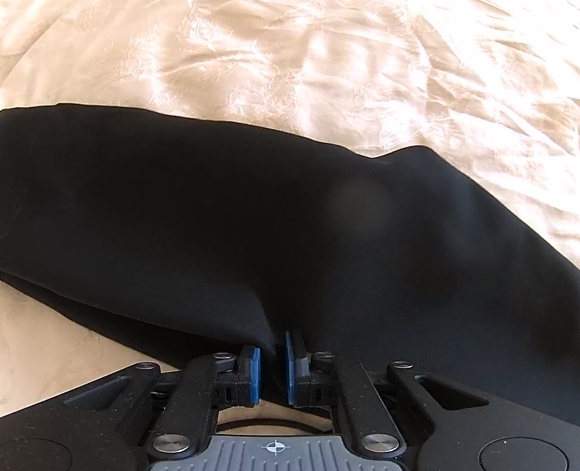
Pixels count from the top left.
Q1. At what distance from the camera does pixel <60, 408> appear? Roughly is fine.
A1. Maybe 60 millimetres.

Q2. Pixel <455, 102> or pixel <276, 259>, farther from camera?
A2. Looks like pixel <455, 102>.

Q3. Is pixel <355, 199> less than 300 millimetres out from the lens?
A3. Yes

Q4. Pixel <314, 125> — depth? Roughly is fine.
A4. Depth: 234 millimetres.

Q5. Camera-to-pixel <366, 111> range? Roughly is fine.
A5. Looks like 239 millimetres.

